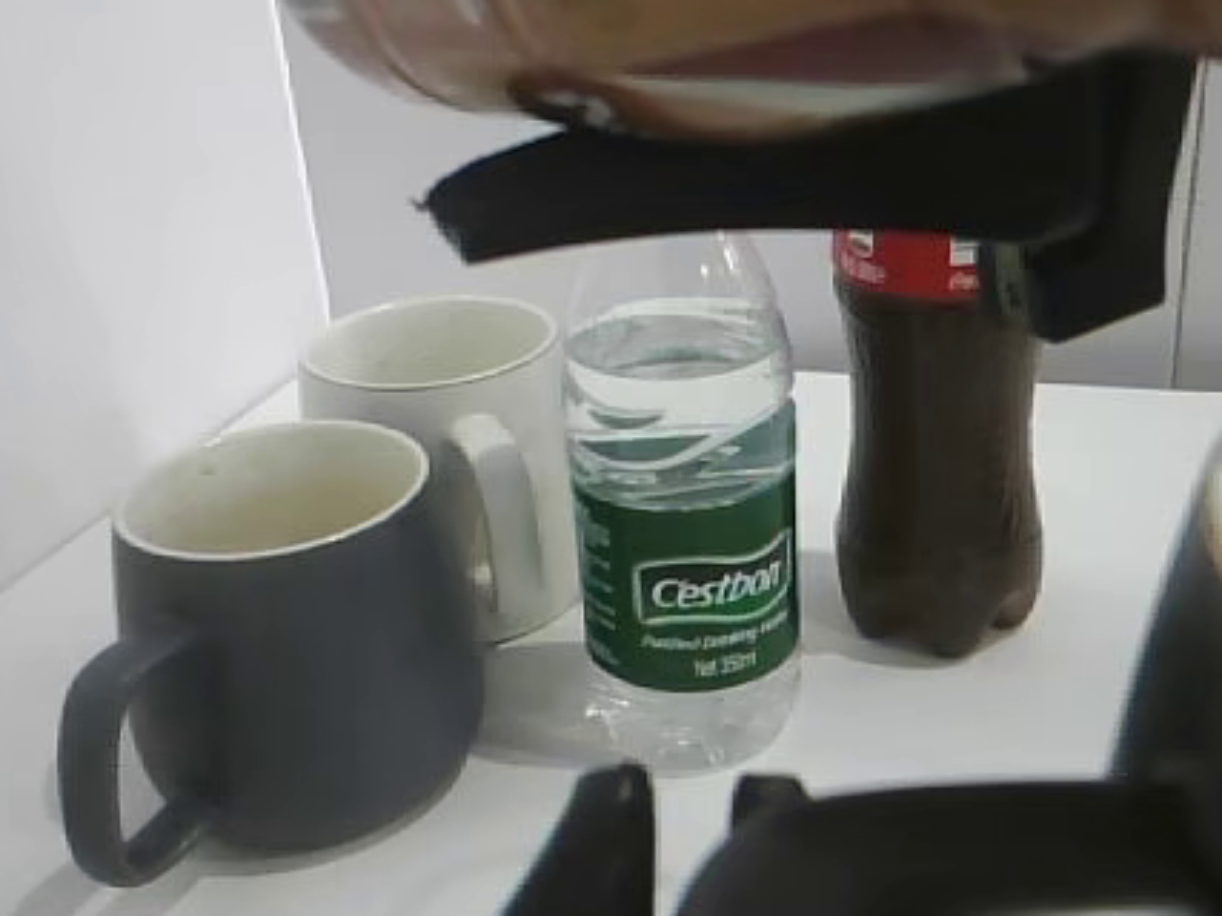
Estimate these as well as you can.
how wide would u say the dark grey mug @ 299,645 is 98 mm.
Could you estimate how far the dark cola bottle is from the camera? 392 mm.
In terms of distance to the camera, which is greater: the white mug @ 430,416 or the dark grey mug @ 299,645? The white mug.
